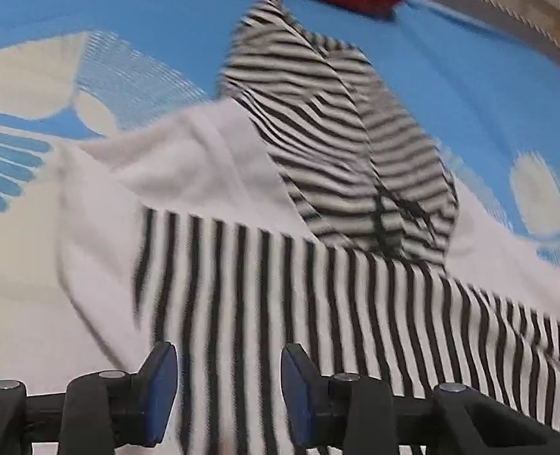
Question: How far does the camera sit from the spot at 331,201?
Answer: ~37.1 cm.

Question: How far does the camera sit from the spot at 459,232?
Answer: ~42.0 cm.

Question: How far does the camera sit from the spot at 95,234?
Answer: ~28.4 cm.

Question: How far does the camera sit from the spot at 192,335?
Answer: ~26.7 cm.

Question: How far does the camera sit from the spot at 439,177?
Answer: ~44.2 cm.

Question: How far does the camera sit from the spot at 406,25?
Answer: ~77.8 cm.

